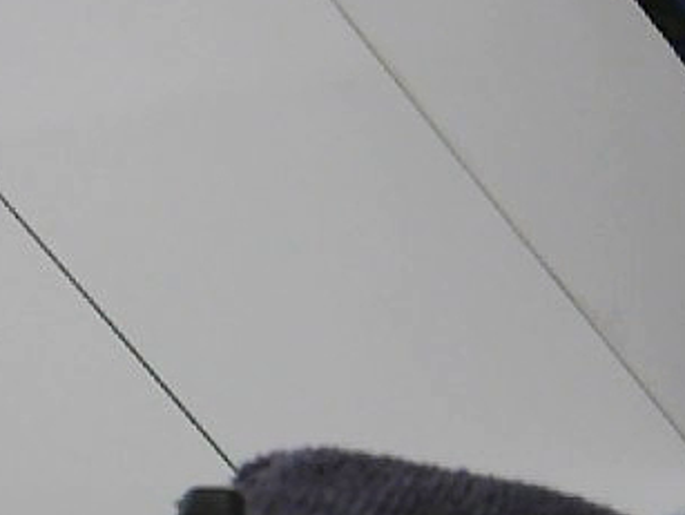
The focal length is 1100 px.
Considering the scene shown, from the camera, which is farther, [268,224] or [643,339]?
[643,339]

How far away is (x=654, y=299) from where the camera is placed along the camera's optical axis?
1.230 metres

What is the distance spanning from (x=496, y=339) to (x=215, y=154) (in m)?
0.345

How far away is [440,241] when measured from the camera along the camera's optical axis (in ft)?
3.707

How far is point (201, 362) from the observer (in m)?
1.002

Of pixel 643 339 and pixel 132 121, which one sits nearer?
pixel 132 121

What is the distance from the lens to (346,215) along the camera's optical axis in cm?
109.1

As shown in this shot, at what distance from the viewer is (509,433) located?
1.127 meters

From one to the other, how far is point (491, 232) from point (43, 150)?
0.466 metres

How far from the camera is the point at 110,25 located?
3.351 ft

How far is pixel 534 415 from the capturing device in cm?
114.1

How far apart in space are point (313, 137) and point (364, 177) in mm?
66

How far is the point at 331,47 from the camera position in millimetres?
1117

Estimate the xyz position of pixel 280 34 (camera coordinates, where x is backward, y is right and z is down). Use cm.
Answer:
(-109.4, -6.2, -22.1)

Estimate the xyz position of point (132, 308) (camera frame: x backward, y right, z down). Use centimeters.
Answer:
(-98.4, -19.0, 4.6)

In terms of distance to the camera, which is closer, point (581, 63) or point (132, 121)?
point (132, 121)

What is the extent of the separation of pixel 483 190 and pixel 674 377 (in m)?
0.294

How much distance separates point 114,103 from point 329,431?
0.368 m

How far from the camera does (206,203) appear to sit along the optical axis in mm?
1030

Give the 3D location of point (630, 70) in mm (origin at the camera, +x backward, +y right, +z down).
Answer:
(-1278, 320, -210)

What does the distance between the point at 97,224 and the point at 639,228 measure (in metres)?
0.602
